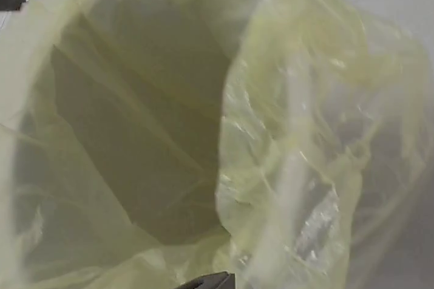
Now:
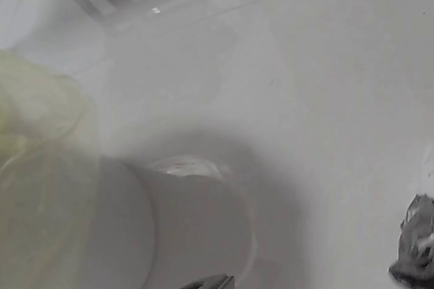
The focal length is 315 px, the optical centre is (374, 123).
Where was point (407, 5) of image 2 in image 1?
out of view
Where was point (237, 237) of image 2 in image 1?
out of view
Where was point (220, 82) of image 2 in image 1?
out of view
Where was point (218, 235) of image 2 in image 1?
[428, 209]
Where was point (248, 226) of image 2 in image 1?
out of view
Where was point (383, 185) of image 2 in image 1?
out of view
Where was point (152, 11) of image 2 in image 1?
out of view
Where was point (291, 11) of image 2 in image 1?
out of view
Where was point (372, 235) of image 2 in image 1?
out of view
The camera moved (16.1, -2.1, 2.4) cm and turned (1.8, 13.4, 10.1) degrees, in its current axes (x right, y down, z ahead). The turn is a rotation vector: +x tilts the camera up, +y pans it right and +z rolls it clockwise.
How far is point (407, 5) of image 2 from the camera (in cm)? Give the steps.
Same point in image 1: out of view, so can't triangulate
Estimated depth: about 39.7 cm
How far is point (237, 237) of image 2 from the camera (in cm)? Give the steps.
Same point in image 1: out of view, so can't triangulate
Estimated depth: about 30.0 cm
